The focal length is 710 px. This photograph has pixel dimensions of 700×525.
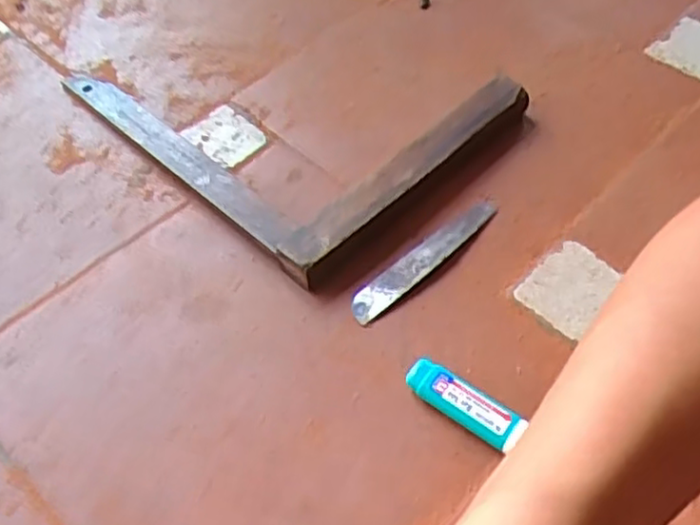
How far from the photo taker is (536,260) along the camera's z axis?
50.6 centimetres

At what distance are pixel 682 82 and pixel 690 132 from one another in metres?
0.068

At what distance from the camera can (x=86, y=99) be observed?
610 mm

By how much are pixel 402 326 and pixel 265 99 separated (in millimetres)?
248

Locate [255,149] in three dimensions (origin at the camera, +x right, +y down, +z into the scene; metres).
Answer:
(-0.078, -0.093, 0.579)

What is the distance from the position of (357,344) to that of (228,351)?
85 mm

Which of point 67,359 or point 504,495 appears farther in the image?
point 67,359

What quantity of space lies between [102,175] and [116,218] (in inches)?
1.74

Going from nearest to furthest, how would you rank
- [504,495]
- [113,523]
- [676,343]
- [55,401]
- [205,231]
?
[504,495] → [676,343] → [113,523] → [55,401] → [205,231]

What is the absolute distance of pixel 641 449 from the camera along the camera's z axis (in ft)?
0.680

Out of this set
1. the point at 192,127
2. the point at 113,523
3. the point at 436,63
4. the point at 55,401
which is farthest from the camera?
the point at 436,63

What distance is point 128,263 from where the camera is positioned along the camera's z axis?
0.512 m

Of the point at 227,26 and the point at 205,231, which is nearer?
the point at 205,231

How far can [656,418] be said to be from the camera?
211 mm

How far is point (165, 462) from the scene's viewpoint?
1.397 feet

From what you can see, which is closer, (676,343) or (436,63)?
(676,343)

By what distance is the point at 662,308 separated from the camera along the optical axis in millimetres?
232

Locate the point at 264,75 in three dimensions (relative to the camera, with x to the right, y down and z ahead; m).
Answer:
(-0.077, -0.168, 0.636)

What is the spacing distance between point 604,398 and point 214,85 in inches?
19.55

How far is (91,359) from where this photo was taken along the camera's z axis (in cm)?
46.5

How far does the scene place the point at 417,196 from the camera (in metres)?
0.516

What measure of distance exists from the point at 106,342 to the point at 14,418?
7.1cm

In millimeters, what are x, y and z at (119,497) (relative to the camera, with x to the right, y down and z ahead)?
(-135, 138, 414)
